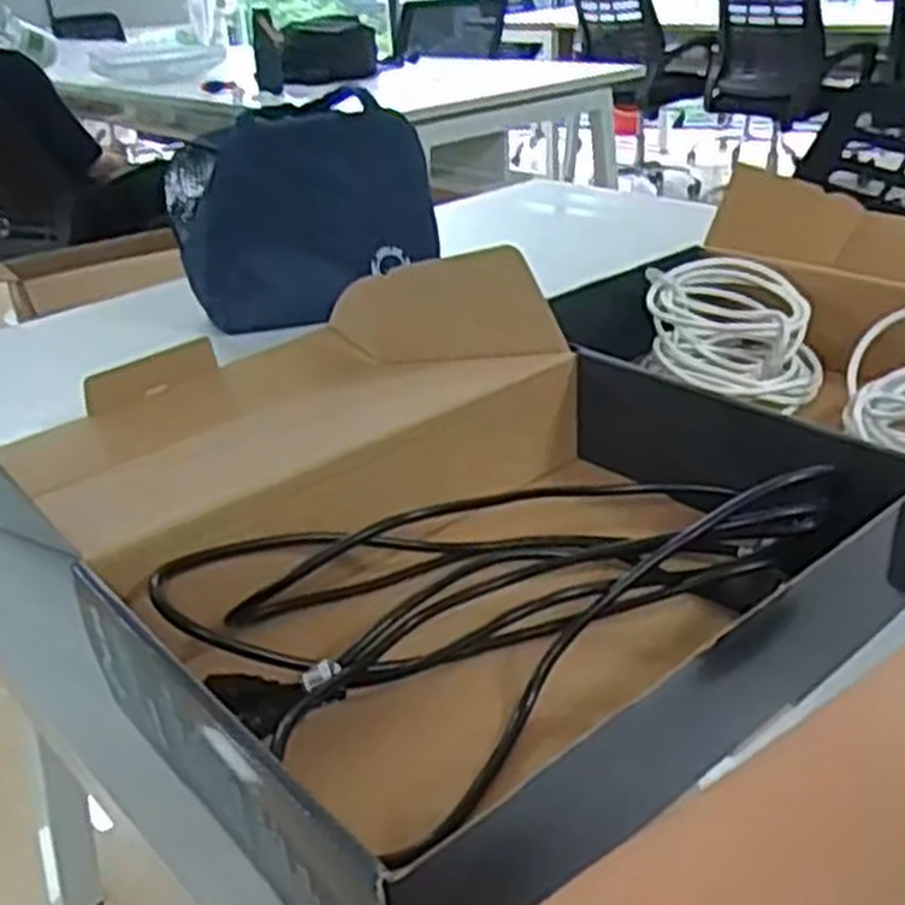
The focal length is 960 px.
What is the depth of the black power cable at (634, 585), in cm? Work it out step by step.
Edges: (149, 602), (833, 473)
Real span ≈ 35.6 cm
Apparent span = √((833 - 149)² + (602 - 473)²) = 696 px
Depth = focal length · real span / apparent span = 960 · 35.6 / 696 = 49.1 cm
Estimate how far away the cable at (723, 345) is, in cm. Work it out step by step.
Edges: (652, 358), (818, 358)
Real span ≈ 12.5 cm
Apparent span = 818 - 652 = 166 px
Depth = focal length · real span / apparent span = 960 · 12.5 / 166 = 72.3 cm
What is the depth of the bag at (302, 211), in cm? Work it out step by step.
Edges: (177, 244), (429, 181)
Real span ≈ 25.4 cm
Apparent span = √((429 - 177)² + (244 - 181)²) = 260 px
Depth = focal length · real span / apparent span = 960 · 25.4 / 260 = 93.8 cm
